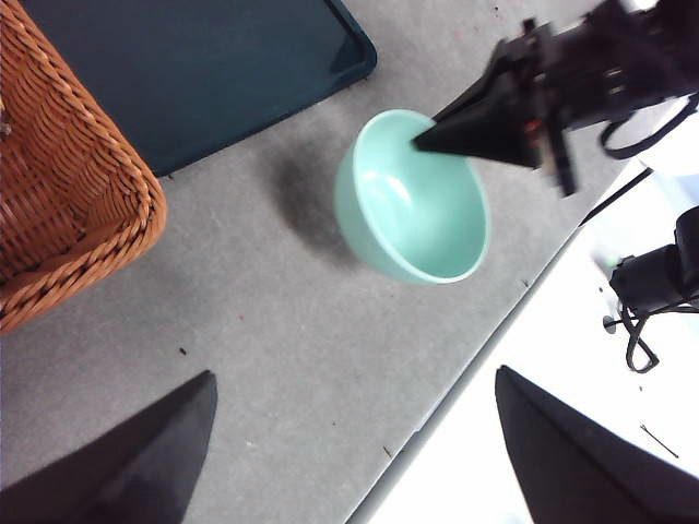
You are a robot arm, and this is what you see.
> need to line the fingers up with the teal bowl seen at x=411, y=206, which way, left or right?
right
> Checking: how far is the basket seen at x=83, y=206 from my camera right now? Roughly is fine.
around 30 cm
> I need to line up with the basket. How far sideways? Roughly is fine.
left: 16 cm
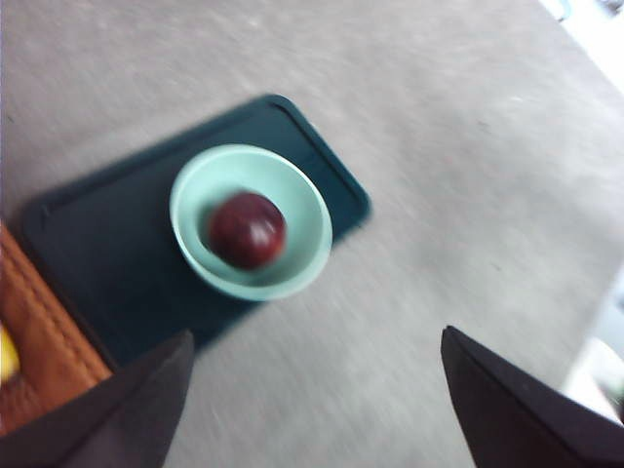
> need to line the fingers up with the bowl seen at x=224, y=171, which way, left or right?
left
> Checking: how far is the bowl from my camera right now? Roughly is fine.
around 37 cm
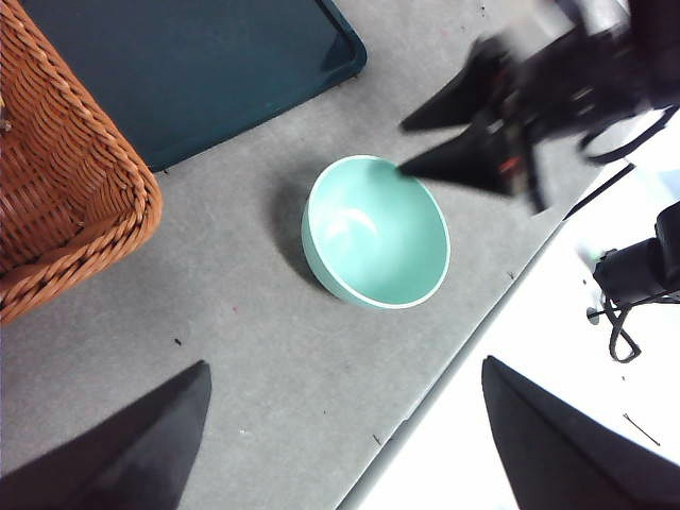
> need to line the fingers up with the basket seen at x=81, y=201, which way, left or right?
left
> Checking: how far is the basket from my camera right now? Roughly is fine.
around 30 cm
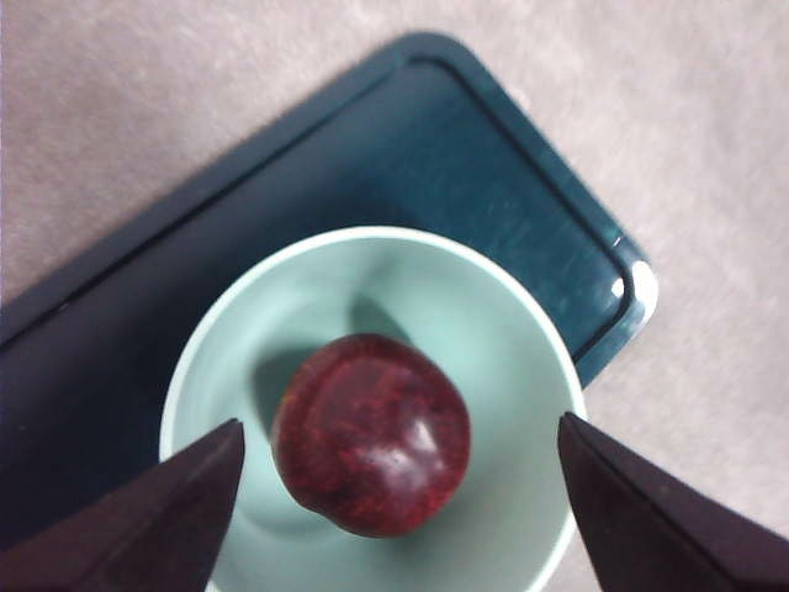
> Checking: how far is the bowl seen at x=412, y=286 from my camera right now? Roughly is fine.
around 20 cm
